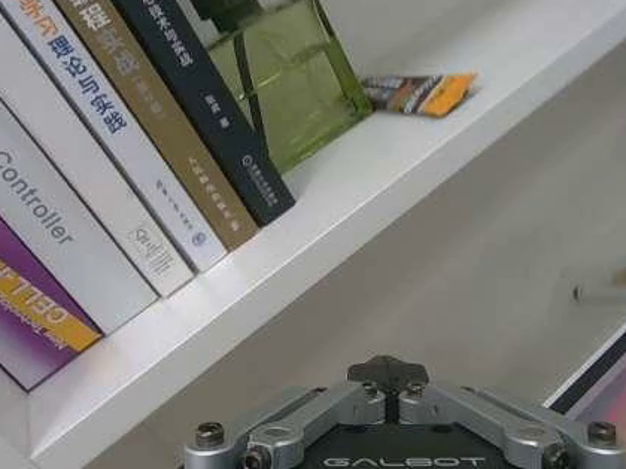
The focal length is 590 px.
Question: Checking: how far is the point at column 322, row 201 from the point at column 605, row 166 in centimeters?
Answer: about 52.9 cm

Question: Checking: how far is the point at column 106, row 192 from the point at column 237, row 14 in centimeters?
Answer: about 14.2 cm

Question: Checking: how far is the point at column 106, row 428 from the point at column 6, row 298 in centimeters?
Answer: about 7.7 cm

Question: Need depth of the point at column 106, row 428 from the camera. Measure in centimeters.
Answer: about 24.2 cm

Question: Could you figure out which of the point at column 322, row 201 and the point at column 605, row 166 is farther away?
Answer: the point at column 605, row 166

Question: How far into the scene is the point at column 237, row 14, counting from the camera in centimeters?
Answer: about 34.7 cm

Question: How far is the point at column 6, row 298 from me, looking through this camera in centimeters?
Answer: about 26.8 cm

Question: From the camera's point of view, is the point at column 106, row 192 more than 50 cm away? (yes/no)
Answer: no

